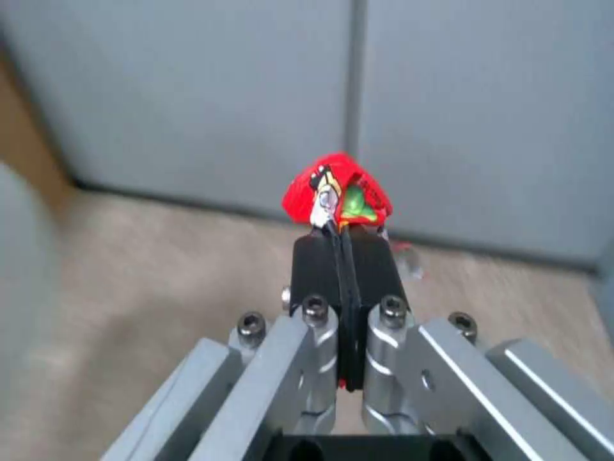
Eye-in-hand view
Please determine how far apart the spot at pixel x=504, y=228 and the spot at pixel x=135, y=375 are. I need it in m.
around 0.601 m
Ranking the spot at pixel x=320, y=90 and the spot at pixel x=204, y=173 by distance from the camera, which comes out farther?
the spot at pixel x=204, y=173
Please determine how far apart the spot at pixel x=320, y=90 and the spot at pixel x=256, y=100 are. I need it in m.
around 0.101 m
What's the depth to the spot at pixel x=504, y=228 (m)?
around 0.489 m
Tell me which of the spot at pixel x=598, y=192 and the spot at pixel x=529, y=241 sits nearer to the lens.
the spot at pixel x=598, y=192
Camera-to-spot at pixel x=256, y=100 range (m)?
around 0.473 m
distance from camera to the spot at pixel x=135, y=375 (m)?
around 0.475 m
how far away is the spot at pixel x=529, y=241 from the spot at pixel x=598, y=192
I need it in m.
around 0.099 m
